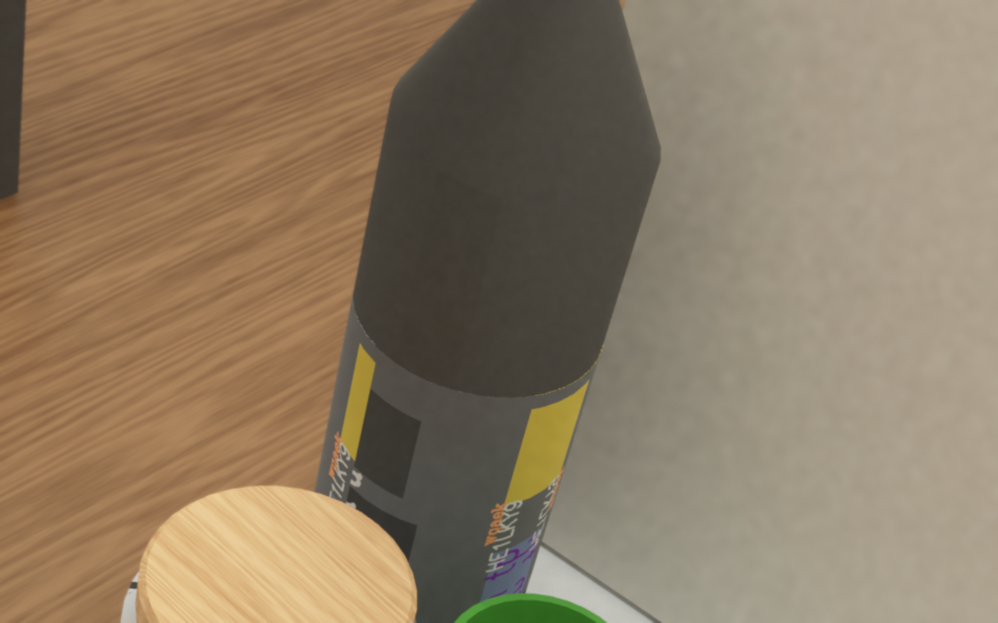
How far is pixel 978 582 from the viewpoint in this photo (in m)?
0.615

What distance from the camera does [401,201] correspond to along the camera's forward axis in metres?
0.545

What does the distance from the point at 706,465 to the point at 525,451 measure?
0.341 ft

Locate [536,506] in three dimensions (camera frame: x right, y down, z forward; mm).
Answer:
(13, 69, 620)

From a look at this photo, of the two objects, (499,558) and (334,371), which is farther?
(334,371)

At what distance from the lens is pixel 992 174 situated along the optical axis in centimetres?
54.8

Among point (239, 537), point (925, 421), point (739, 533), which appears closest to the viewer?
point (239, 537)

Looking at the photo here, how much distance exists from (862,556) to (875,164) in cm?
15.5

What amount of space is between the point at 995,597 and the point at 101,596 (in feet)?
3.844

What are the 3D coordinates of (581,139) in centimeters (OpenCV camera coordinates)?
(2.5, -5.1, 52.2)

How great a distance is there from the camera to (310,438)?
1.862 m

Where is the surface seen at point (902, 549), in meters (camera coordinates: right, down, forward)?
(0.145, 0.086, 0.629)

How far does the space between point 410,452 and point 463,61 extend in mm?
140

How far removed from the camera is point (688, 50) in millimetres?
595

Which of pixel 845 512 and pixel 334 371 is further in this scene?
pixel 334 371

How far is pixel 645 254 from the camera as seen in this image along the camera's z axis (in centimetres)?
64.3

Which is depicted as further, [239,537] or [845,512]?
[845,512]

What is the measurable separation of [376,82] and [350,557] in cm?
197.1

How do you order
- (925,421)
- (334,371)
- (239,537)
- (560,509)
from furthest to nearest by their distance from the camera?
(334,371), (560,509), (925,421), (239,537)

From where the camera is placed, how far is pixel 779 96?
0.582m

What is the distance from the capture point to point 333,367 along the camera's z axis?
1959 millimetres

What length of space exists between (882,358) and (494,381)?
0.138 m

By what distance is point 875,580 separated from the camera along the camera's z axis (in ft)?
2.106
